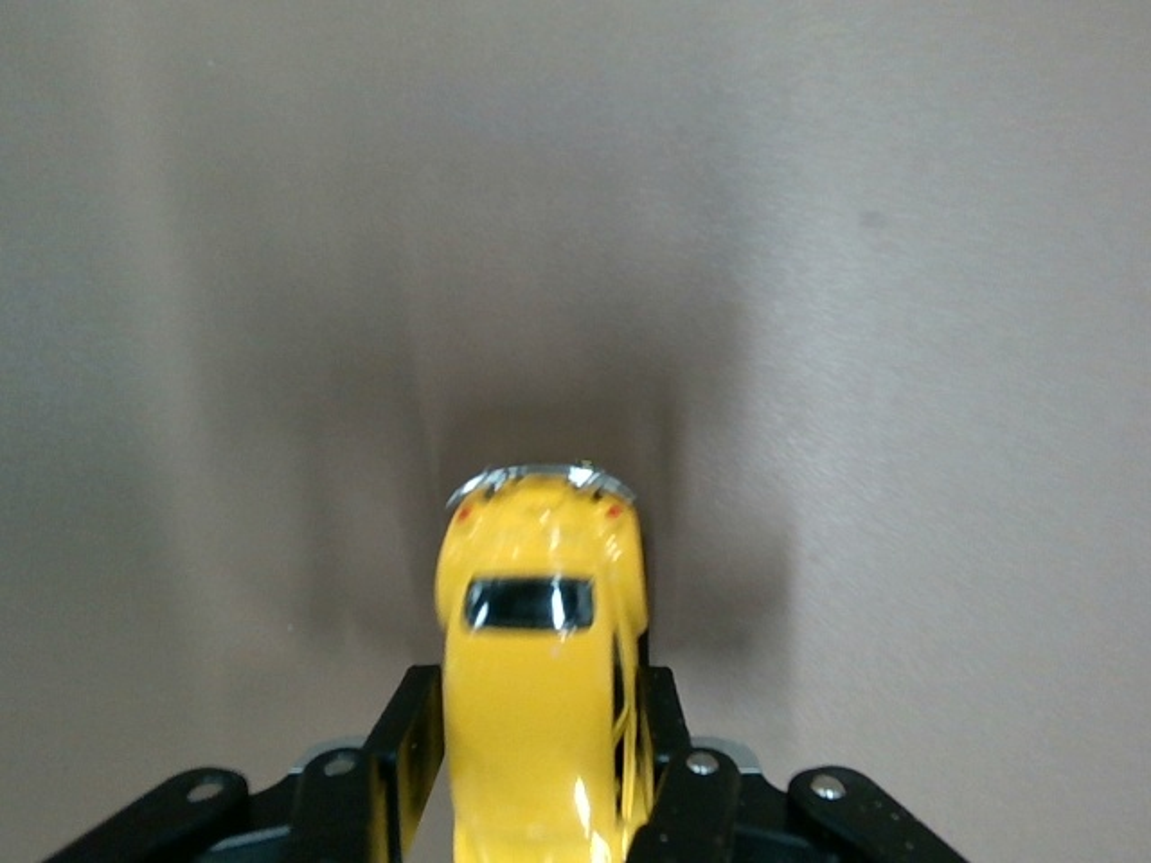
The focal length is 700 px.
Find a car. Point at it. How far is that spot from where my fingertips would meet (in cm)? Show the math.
Where the fingertips would meet: pixel (537, 702), depth ~ 16.4 cm
Car: pixel (542, 592), depth ~ 13.8 cm
Ahead = object depth - fingertip depth = 13.8 - 16.4 = -2.6 cm
Right of the fingertips ~ 0.3 cm
Down from the fingertips ~ -3.2 cm
Distance = sqrt(ahead**2 + right**2 + down**2) = sqrt((-2.6)**2 + 0.3**2 + (-3.2)**2) = 4.1 cm
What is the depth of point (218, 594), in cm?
17.5
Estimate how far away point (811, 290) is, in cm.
15.1
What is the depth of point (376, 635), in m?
0.17
